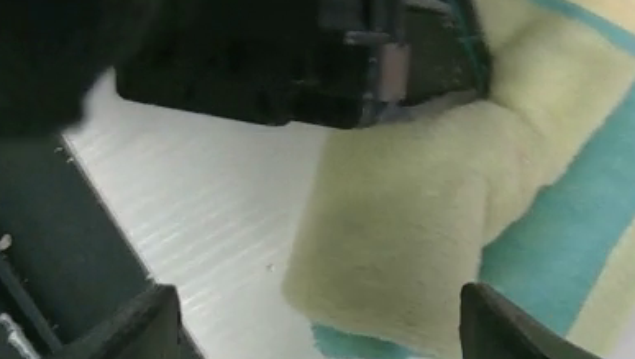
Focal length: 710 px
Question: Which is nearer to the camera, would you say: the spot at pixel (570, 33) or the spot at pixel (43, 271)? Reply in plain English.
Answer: Of the spot at pixel (570, 33) and the spot at pixel (43, 271), the lower depth value goes to the spot at pixel (570, 33).

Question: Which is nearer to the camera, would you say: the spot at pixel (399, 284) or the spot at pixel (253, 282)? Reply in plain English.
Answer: Of the spot at pixel (399, 284) and the spot at pixel (253, 282), the lower depth value goes to the spot at pixel (399, 284).

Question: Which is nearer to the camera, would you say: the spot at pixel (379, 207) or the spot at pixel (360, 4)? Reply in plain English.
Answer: Of the spot at pixel (379, 207) and the spot at pixel (360, 4), the lower depth value goes to the spot at pixel (360, 4).

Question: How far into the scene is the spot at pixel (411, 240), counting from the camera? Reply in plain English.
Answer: Measured from the camera, the spot at pixel (411, 240) is 0.167 metres away.

